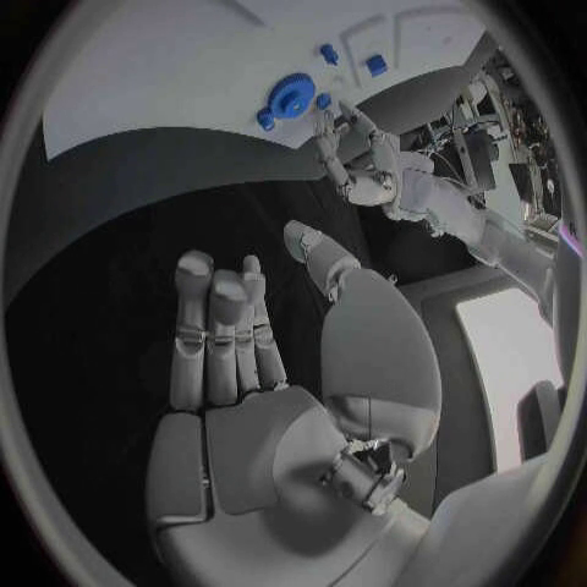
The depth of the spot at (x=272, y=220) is 90 centimetres.
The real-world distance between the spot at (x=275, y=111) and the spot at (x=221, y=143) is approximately 9 centimetres.
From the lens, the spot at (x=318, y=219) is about 130 centimetres away.
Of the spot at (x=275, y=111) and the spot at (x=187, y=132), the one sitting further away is the spot at (x=275, y=111).
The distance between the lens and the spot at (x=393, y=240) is 228 centimetres.
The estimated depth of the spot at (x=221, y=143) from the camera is 19 centimetres.
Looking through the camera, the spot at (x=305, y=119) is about 22 centimetres away.
